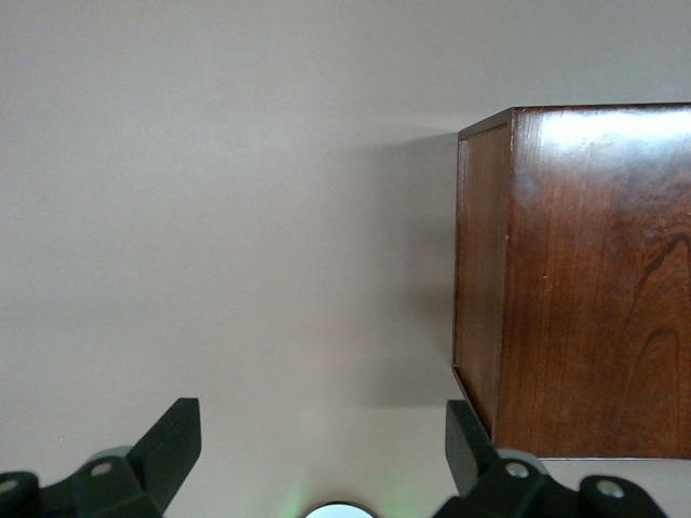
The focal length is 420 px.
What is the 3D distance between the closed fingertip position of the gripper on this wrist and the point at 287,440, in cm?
55.7

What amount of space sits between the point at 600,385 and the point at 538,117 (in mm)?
264

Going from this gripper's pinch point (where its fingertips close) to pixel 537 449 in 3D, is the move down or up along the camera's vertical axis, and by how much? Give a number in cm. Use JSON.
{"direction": "down", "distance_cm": 12.6}

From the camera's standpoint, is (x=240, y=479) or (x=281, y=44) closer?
(x=281, y=44)

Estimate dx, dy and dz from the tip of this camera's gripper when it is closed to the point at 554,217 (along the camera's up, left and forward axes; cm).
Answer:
(10.4, -19.5, 21.1)

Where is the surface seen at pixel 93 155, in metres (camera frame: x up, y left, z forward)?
(0.153, 0.362, 0.588)

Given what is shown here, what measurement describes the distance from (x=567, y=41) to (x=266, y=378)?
63.1cm

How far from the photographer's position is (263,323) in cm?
62.9

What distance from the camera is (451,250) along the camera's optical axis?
596mm

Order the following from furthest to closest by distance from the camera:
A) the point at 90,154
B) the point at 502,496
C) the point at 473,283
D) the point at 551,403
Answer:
the point at 90,154
the point at 473,283
the point at 551,403
the point at 502,496

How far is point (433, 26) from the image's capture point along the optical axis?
1.769 feet

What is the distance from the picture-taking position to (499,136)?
1.301 feet

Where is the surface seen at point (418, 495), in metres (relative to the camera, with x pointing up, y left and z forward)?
(-0.379, -0.113, 0.678)

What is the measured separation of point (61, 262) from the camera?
621 mm

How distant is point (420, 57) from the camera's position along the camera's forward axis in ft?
1.79

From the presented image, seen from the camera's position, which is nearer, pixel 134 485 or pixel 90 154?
pixel 134 485

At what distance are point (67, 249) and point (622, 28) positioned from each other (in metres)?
0.82

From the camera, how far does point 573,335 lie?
1.299 ft

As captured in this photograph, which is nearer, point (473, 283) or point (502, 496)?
point (502, 496)

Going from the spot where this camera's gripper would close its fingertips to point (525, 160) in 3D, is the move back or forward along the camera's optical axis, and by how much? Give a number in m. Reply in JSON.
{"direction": "forward", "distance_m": 0.202}

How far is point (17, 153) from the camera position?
590 mm

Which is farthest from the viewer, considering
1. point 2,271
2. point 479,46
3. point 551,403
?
point 2,271

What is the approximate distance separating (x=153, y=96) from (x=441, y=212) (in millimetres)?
426

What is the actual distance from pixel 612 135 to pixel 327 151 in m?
0.34

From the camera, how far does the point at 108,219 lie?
0.61 meters

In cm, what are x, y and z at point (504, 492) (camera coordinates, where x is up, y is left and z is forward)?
(-5.3, -3.6, 9.7)

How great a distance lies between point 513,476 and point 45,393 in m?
0.79
